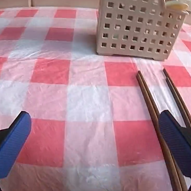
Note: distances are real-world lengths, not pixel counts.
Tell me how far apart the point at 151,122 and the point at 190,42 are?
12.04 inches

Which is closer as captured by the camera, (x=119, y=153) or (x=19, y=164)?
(x=19, y=164)

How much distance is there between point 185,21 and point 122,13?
392 mm

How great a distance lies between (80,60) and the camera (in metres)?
0.262

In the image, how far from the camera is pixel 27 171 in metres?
0.142

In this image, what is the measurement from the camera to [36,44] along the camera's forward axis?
0.918ft

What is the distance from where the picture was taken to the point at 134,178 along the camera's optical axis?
15.1 centimetres

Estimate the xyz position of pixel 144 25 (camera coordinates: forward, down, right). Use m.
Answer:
(0.230, -0.109, 0.079)

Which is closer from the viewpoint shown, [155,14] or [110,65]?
[155,14]

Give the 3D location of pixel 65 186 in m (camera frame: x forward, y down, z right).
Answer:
(0.139, 0.091, -0.028)

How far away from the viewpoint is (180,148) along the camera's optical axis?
84 mm

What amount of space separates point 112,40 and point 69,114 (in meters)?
0.142

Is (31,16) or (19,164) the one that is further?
(31,16)

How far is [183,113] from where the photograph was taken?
20.8 centimetres

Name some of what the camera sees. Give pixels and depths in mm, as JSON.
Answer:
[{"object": "white perforated utensil basket", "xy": [137, 20], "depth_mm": 223}]

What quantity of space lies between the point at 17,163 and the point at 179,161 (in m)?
0.149

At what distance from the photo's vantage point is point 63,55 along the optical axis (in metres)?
0.266

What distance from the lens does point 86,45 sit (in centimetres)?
29.5
